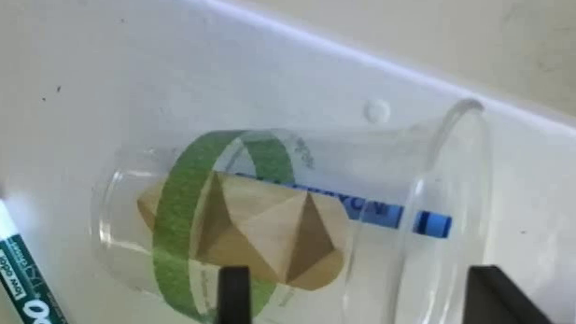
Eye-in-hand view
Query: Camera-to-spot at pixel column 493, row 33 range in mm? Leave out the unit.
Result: 425
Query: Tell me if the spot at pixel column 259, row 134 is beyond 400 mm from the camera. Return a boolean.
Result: False
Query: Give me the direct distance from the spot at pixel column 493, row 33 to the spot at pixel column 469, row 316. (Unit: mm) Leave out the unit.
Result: 291
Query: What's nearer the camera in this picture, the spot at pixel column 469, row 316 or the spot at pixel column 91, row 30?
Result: spot at pixel column 469, row 316
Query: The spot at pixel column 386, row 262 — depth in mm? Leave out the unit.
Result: 233
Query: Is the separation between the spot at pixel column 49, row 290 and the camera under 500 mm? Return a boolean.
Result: True
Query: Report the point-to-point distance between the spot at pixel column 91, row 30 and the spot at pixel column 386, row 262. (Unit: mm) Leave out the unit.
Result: 140
